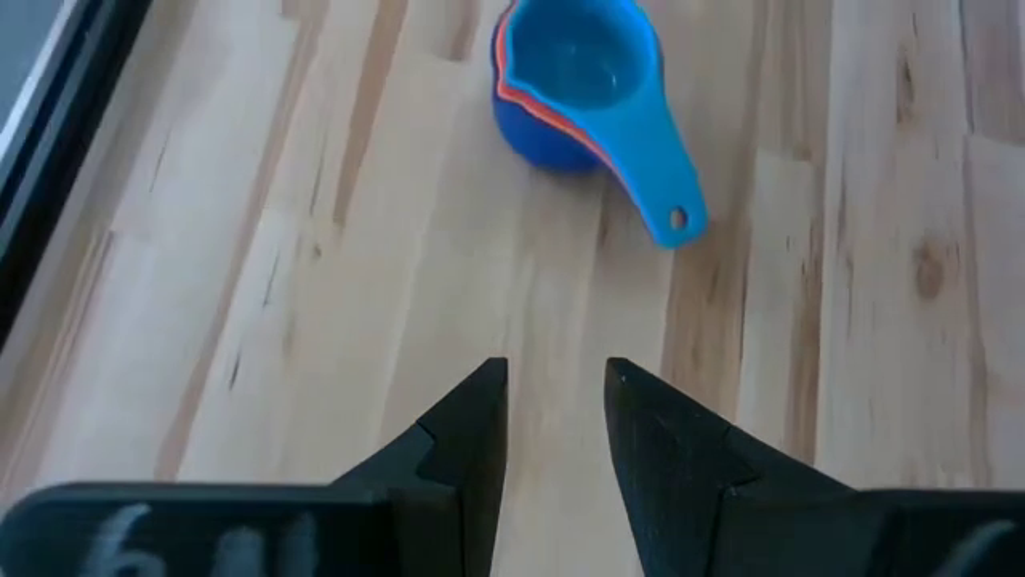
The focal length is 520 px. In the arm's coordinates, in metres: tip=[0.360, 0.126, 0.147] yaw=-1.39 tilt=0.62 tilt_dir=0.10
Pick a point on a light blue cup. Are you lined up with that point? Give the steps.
Light blue cup: at (582, 42)
Spot straight below the gripper: (519, 416)
Error right in the image ≈ 0.030 m
Error up in the image ≈ 0.184 m
Image right, in the arm's axes = (cos(yaw), sin(yaw)) = (cos(-1.39), sin(-1.39)) = (0.180, -0.984)
Image up, in the arm's axes = (-sin(yaw), cos(yaw)) = (0.984, 0.180)
Move = error right * image right + error up * image up = 0.030 * (0.180, -0.984) + 0.184 * (0.984, 0.180) = (0.186, 0.004) m
Target = tip + move = (0.360, 0.126) + (0.186, 0.004) = (0.546, 0.130) m
Length of the move = sqrt(0.186^2 + 0.004^2) = 0.186 m
Lined up (within 0.02 m)? 0.186 >= 0.02, so no
